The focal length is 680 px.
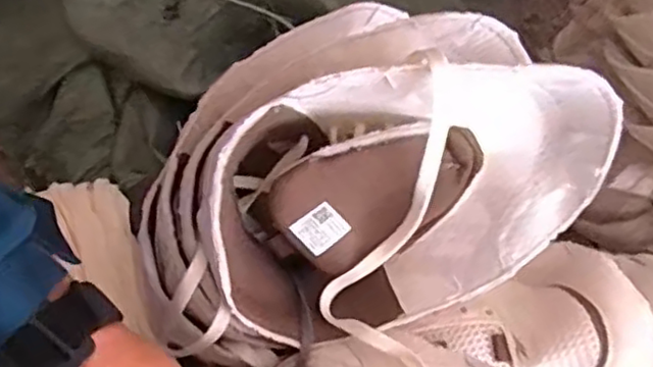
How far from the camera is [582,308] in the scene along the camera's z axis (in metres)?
0.393

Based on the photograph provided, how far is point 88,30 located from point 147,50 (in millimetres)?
66

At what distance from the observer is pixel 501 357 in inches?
15.65

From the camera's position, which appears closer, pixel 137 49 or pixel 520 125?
pixel 520 125

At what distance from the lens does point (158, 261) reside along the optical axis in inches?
14.81

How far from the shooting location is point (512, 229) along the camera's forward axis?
0.362 metres

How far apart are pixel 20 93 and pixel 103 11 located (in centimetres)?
13.8

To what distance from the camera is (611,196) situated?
665 millimetres

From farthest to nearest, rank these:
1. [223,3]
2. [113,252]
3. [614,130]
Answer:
1. [223,3]
2. [113,252]
3. [614,130]

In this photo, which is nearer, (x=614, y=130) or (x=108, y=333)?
(x=108, y=333)

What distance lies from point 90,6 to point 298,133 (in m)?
0.441

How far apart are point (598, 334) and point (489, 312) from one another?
0.190 ft

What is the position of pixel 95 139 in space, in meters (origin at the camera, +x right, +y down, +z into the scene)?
(-0.253, -0.049, 0.729)

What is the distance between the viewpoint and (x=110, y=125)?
2.396 feet

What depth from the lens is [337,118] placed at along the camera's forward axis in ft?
1.197

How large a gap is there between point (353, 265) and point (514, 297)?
10.3 centimetres

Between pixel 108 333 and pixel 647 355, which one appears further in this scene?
pixel 647 355

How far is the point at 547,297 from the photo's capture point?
0.406 meters

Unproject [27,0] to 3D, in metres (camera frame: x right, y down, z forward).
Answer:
(-0.355, -0.217, 0.780)

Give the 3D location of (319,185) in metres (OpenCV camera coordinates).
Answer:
(-0.004, 0.001, 0.361)

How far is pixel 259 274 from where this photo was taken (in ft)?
1.262

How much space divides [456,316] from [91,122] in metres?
0.490

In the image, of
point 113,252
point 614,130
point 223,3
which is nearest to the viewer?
point 614,130
